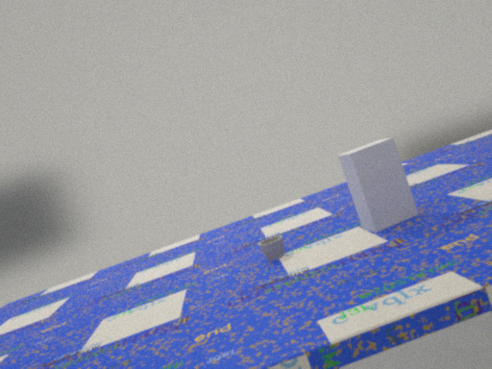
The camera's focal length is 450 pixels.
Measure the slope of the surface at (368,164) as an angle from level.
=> 90°
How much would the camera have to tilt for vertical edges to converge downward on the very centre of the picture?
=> 86°
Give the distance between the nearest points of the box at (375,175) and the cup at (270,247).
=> 14.8 centimeters
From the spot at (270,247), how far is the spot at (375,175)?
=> 23.2 centimeters
